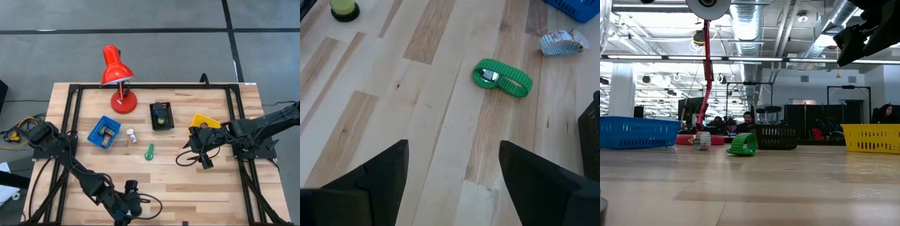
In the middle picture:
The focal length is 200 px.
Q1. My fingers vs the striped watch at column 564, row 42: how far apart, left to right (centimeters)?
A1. I need to move sideways to line up with the striped watch at column 564, row 42, and the move is 18.1cm right.

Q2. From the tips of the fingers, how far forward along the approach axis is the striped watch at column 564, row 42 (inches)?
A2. In the gripper's forward direction, the gap from the tips to the striped watch at column 564, row 42 measures 8.7in.

